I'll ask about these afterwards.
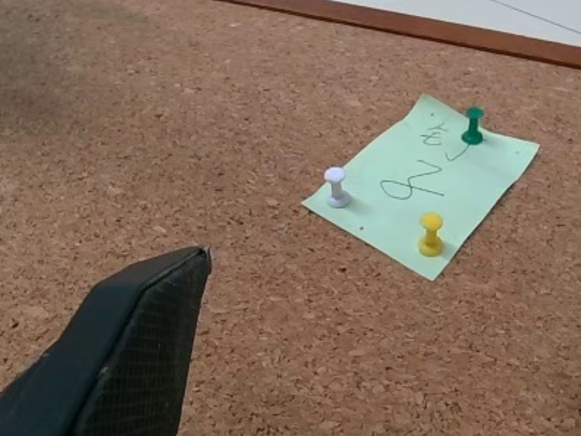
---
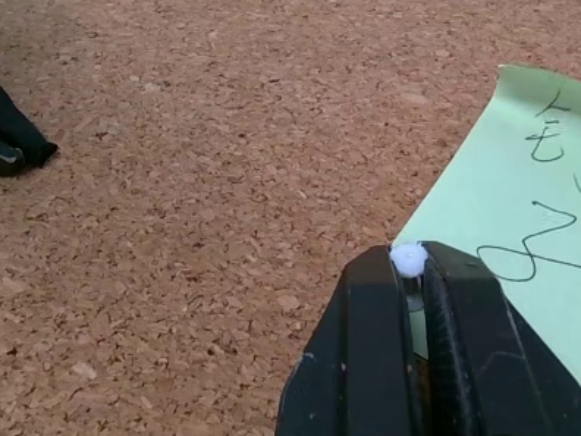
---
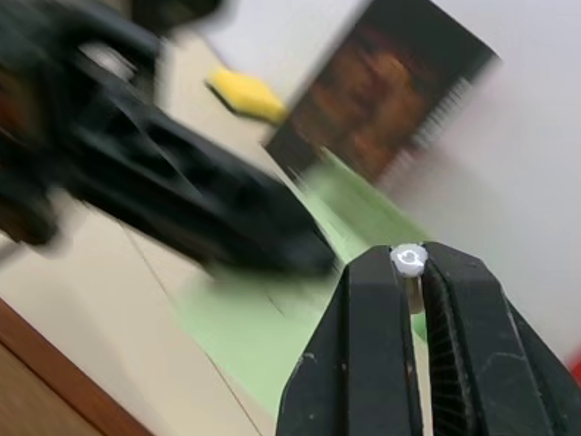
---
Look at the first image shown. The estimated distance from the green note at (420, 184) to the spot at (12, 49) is 19.5 cm.
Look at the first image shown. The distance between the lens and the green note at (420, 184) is 19.3 cm.
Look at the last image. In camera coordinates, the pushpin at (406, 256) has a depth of 9.3 cm.
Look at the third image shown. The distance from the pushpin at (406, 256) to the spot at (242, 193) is 6.4 cm.
